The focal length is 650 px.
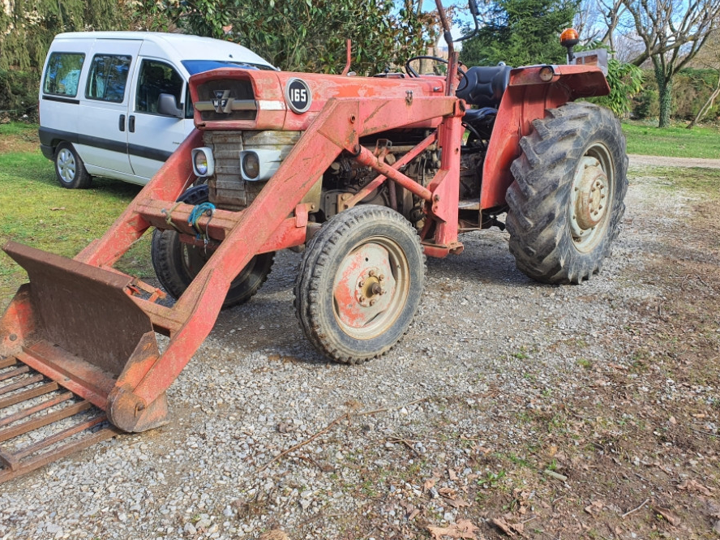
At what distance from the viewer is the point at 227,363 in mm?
3721

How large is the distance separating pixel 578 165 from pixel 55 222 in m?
5.51

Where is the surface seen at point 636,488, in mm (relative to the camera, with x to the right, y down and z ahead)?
(1095, 865, 2543)

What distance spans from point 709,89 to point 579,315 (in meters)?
29.2

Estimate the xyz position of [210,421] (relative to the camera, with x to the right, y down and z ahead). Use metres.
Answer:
(-0.71, 0.72, 3.06)

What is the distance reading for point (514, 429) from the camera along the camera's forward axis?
2.98 metres

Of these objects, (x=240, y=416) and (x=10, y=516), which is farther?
(x=240, y=416)

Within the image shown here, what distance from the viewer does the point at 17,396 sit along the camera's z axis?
3057 mm

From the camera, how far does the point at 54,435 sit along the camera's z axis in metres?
2.76

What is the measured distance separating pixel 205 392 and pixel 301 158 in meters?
1.31

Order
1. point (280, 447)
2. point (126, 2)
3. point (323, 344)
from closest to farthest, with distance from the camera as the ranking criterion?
point (280, 447), point (323, 344), point (126, 2)

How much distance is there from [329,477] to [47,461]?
1162 mm

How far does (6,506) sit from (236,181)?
2067 millimetres

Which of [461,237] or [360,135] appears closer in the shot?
[360,135]

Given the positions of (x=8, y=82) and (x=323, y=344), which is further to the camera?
(x=8, y=82)

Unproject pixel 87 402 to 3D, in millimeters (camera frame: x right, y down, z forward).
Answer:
(-1271, 618, 3000)

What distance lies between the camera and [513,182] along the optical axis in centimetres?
479

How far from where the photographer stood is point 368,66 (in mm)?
11041

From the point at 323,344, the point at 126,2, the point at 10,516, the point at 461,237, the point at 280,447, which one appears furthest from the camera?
the point at 126,2

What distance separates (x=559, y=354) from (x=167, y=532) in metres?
2.46

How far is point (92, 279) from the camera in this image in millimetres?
3022

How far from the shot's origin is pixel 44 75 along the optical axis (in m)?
9.25

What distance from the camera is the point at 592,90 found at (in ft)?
17.4
